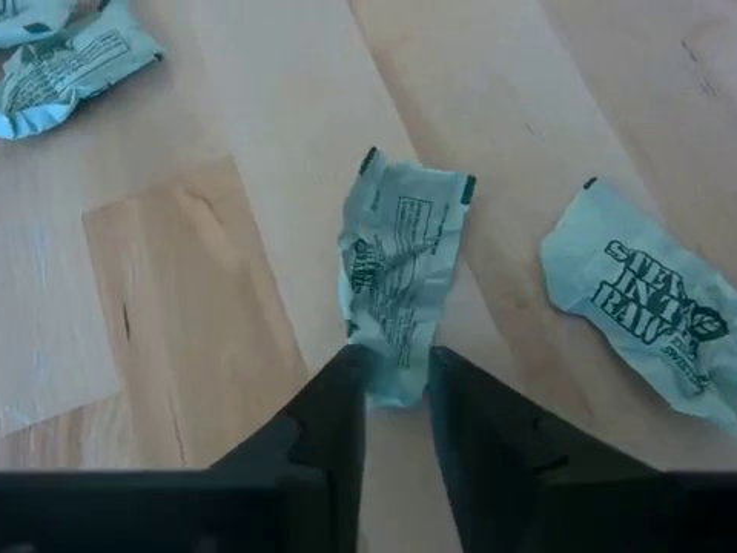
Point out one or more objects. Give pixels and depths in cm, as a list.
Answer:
- crumpled packet (393, 369): 10.3 cm

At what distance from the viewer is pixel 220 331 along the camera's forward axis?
0.384 ft

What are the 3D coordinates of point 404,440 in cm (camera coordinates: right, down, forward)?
(0.8, 3.6, 10.8)

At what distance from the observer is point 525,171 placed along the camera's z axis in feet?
0.398

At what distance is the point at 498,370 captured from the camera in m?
0.110

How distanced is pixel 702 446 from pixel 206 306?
11.3cm

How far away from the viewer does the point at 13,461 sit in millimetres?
113

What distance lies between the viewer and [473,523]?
7.6 centimetres

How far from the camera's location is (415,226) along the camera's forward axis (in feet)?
0.357

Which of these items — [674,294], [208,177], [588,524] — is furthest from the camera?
[208,177]

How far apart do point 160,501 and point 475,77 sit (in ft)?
0.404

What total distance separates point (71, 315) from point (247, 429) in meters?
0.054

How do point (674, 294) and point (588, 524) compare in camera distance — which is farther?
point (674, 294)

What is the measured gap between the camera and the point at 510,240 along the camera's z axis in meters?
0.117

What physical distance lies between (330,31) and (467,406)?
10.7cm

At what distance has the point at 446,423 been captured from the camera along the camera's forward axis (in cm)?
8.8

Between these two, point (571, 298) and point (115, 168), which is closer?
point (571, 298)

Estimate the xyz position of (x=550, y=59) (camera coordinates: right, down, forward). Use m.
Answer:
(0.046, -0.055, 0.128)
